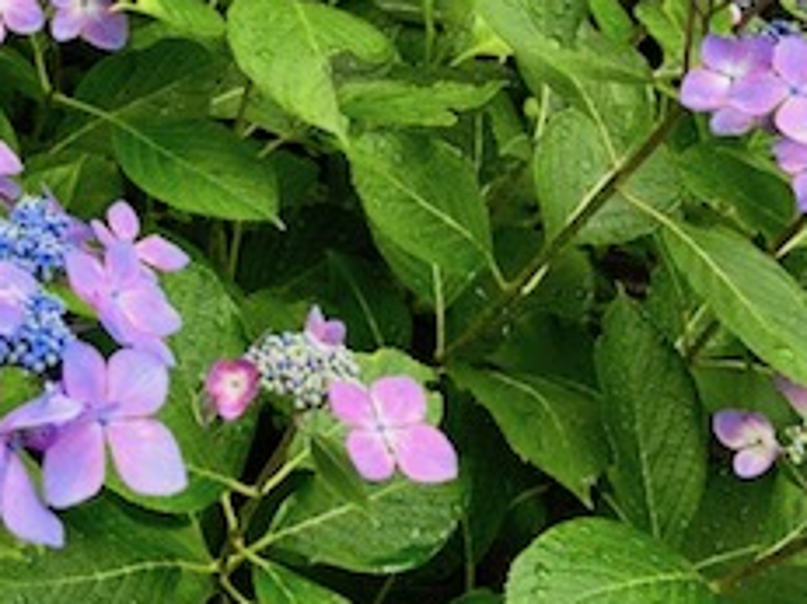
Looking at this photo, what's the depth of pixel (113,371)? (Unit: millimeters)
926 millimeters.
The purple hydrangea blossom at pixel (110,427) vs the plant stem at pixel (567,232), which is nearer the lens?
The purple hydrangea blossom.
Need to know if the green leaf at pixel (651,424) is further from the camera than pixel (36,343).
Yes.
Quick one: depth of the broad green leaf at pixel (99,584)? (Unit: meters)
1.064 meters.
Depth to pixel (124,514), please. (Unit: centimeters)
106.3 centimeters.
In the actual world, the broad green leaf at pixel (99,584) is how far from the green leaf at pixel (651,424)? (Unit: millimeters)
277 millimeters.
